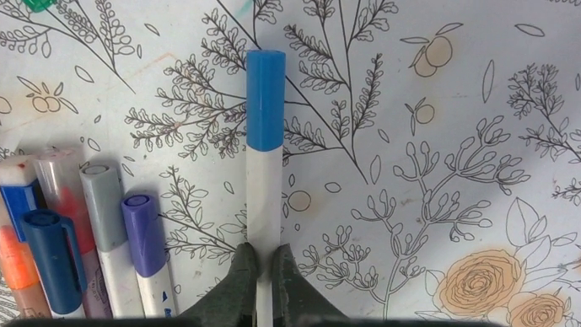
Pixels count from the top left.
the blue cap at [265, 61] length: 3.0 centimeters.
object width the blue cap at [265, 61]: 1.1 centimeters.
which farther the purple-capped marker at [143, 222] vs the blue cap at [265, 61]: The purple-capped marker.
